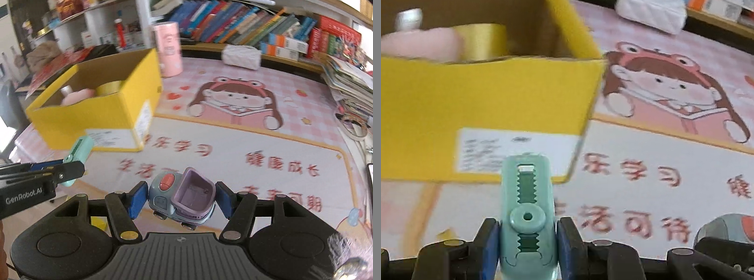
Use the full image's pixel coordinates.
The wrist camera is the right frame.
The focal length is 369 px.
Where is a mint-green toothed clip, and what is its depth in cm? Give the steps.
Position in the image: (528, 227)
Edge pixels: (500, 223), (556, 220)
Apparent size = √((556 - 500)² + (223 - 220)²) = 56 px
Actual size ≈ 2.0 cm
Distance from the camera = focal length · actual size / apparent size = 369 · 2.0 / 56 = 13.2 cm
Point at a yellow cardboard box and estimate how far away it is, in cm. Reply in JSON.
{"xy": [427, 113], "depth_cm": 23.6}
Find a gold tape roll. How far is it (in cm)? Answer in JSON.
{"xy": [483, 39], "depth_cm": 31.9}
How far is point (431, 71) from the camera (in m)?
0.215
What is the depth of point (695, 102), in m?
0.452
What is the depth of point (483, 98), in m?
0.235
